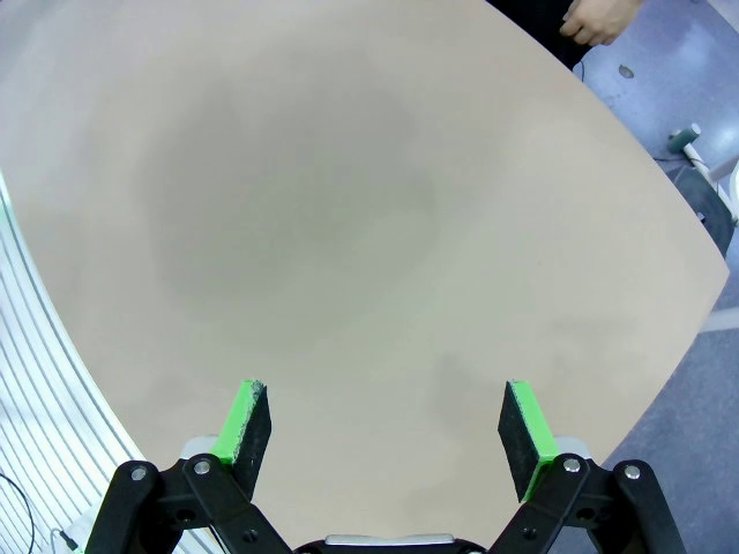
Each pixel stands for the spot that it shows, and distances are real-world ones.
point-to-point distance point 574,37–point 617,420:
23.0 inches
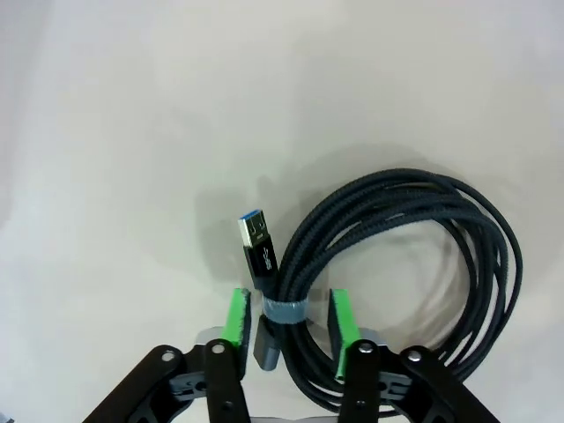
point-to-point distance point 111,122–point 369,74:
4.9 inches
